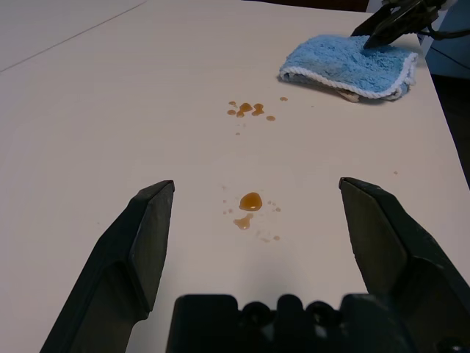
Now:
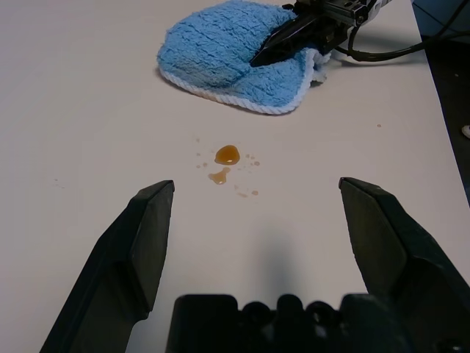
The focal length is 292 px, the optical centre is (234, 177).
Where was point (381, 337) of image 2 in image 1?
on the gripper
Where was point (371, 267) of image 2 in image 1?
on the gripper
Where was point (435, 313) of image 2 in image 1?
on the gripper
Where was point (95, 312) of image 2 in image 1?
on the gripper
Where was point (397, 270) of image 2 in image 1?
on the gripper
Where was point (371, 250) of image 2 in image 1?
on the gripper
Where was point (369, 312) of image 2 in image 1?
on the gripper
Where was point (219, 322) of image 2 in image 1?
on the gripper
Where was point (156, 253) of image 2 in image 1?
on the gripper
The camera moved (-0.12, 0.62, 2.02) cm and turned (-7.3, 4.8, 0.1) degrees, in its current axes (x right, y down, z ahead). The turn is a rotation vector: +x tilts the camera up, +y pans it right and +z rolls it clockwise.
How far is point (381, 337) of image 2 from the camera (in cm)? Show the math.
In image 1: it moves with the camera, so can't triangulate
Depth by eye ≈ 5.3 cm
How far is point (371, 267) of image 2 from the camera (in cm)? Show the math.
In image 1: it moves with the camera, so can't triangulate
Depth by eye ≈ 9.5 cm
